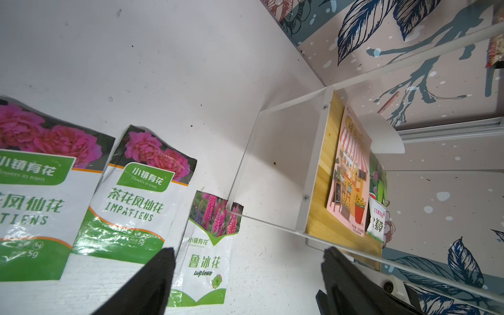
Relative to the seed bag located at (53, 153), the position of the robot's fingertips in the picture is lower.
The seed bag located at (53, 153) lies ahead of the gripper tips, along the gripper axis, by 0.102 meters.
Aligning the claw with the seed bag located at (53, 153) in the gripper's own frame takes 0.204 meters left and 0.005 meters up.
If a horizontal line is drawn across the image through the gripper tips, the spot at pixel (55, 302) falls below it.
